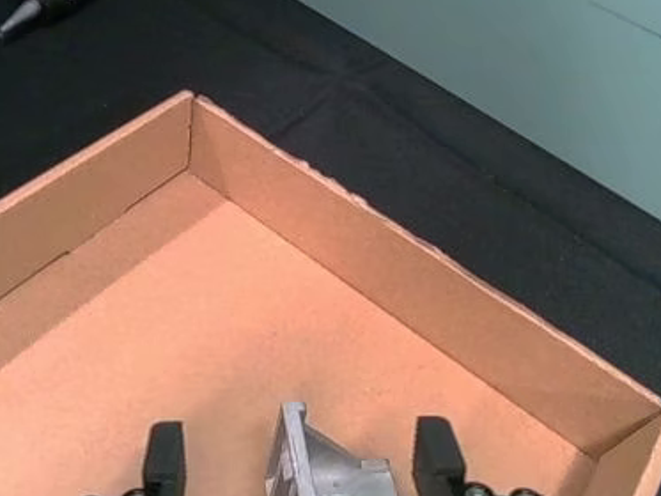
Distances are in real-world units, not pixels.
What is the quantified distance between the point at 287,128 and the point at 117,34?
0.11 meters

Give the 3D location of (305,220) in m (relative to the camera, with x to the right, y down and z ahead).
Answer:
(-0.010, -0.011, 0.269)

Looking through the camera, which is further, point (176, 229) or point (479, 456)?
point (176, 229)

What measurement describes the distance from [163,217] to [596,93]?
1.518 feet

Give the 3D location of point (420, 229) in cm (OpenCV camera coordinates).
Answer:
(3.8, -0.8, 30.6)

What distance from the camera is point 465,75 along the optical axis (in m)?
0.69

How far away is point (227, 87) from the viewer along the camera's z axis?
338 mm

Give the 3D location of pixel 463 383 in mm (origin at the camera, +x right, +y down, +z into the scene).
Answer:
(46, 48, 259)

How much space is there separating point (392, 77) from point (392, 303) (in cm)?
14.9

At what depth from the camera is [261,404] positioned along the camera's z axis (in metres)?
0.23

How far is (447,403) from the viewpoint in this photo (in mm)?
253

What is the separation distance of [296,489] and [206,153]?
149 mm

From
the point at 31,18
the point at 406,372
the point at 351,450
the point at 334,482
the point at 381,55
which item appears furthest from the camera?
the point at 381,55

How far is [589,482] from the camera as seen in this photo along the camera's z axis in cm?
24.4

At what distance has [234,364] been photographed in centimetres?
24.2

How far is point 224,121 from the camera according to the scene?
0.866 feet

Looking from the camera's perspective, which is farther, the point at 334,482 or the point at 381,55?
the point at 381,55

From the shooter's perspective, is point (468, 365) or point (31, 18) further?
point (31, 18)

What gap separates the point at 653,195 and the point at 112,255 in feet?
1.72

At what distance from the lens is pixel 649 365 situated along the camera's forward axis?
0.29 m

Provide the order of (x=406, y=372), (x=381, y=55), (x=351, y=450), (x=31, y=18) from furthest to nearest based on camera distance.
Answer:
(x=381, y=55) > (x=31, y=18) > (x=406, y=372) > (x=351, y=450)

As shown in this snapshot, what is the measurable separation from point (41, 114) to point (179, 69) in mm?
73

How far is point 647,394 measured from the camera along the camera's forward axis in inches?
8.96
